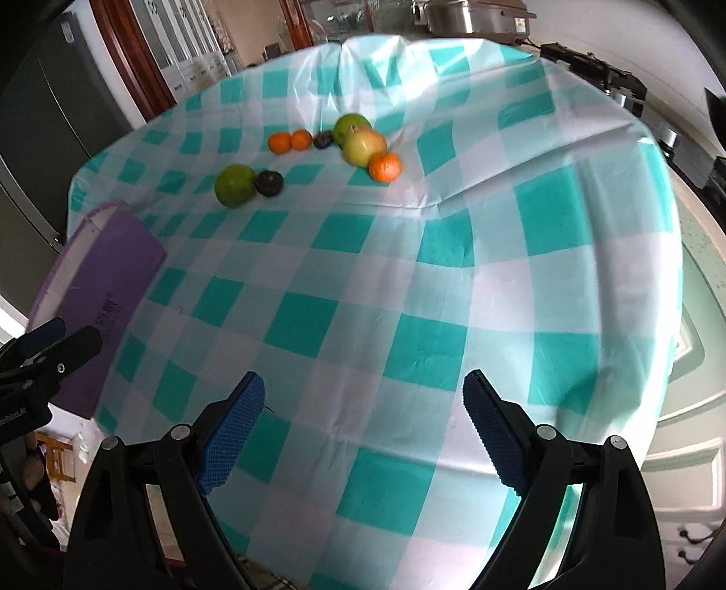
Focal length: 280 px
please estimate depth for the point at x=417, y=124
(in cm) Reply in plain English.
The camera is separated from the point at x=417, y=124 by 30.7 centimetres.
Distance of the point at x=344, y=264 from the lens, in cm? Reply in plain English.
The point at x=344, y=264 is at a depth of 27.5 centimetres.
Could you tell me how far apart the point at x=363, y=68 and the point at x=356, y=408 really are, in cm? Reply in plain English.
Straight-line distance, the point at x=363, y=68 to the point at x=356, y=408: 47.7 centimetres.
